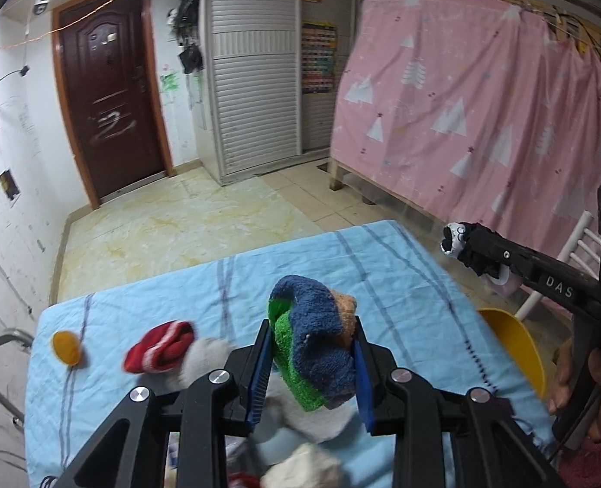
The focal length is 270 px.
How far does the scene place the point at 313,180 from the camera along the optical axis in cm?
212.6

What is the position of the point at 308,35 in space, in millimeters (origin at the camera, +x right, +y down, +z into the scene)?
(48, -1736, 1702)

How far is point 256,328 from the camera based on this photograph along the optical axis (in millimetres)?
261

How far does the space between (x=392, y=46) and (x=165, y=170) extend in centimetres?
219.6

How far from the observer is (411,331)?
25.5cm

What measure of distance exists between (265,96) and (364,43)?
0.855 m

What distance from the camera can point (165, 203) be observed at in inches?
75.66

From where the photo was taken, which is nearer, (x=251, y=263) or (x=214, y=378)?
(x=214, y=378)

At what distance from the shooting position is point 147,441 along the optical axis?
44mm

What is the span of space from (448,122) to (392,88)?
1.274 feet

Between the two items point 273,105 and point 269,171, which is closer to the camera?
point 273,105

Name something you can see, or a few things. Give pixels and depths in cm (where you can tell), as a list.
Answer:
- orange peel (66, 346)
- grey sock (204, 361): 17.3 cm
- crumpled white wad (304, 477): 11.9 cm
- light blue cloth-covered table (143, 304): 27.9 cm
- black sock (479, 263): 18.5 cm

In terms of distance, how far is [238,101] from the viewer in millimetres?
1741

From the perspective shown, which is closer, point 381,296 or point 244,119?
point 381,296

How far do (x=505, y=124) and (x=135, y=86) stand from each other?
268.3 centimetres

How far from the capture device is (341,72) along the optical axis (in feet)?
6.844

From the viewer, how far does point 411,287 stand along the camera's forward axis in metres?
0.298

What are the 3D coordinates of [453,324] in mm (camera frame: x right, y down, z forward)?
(174, 89, 257)
